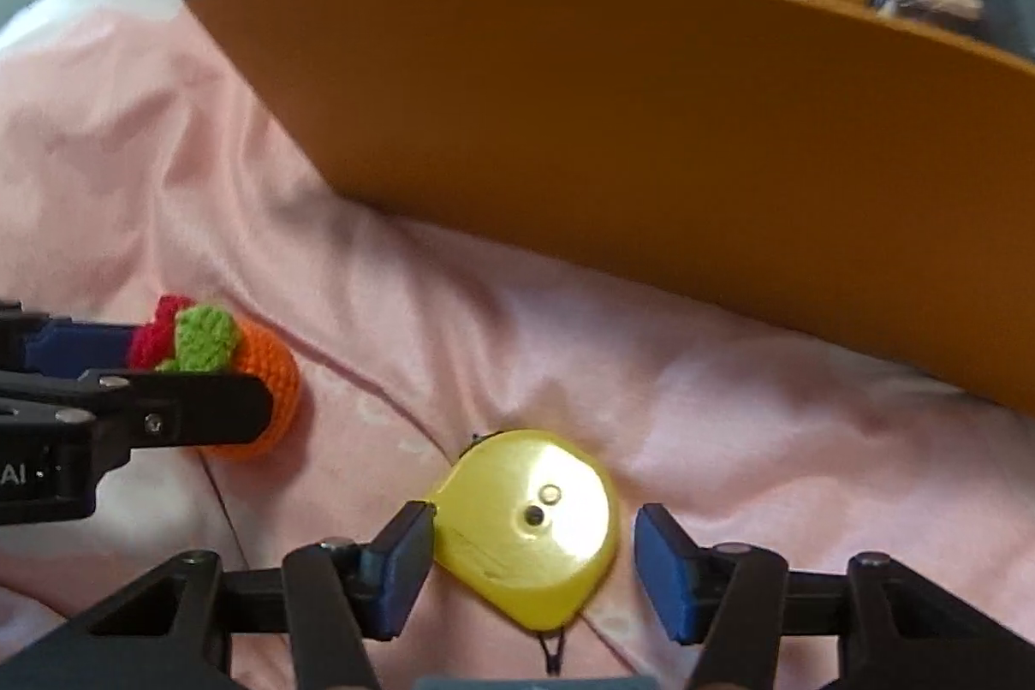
The true width of the yellow tape measure is 5.3 cm.
Between the crocheted toy at pixel x=187, y=334 and the orange-rimmed box, the greater distance from the camera belongs to the crocheted toy.
